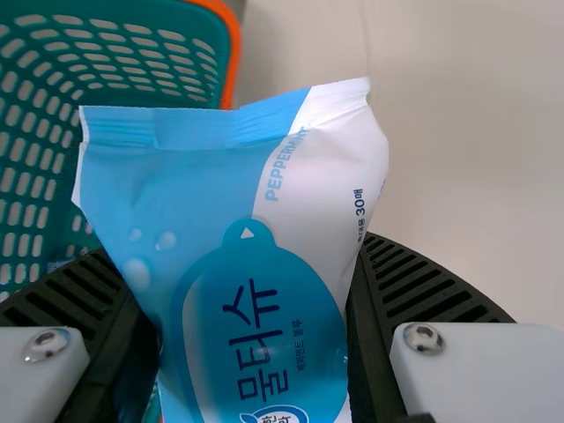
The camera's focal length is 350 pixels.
Prompt: What's the distance to pixel (71, 59) from the camera position (centimeters)? Answer in a sentence.
Response: The scene depth at pixel (71, 59) is 38.0 cm.

Prompt: Is pixel (523, 203) further away from the camera than pixel (247, 352)?
Response: yep

Prompt: Looking at this photo, what's the depth of pixel (79, 276) (centimeters)? Answer in a sentence.
Response: In this image, the depth of pixel (79, 276) is roughly 9.0 cm.

Prompt: Estimate the real-world distance between pixel (247, 352) and pixel (15, 199). (in centimeters) Answer in a sentence.
Response: Going straight from pixel (247, 352) to pixel (15, 199) covers 40.0 cm.

Prompt: Find the distance between pixel (15, 199) and the camera. (in centimeters) Answer in a sentence.
Response: Along the camera's viewing axis, pixel (15, 199) is 36.9 cm out.

Prompt: distance from camera to pixel (221, 279) (centimeters)? Answer in a sentence.
Response: Judging by eye, pixel (221, 279) is 8.4 cm from the camera.

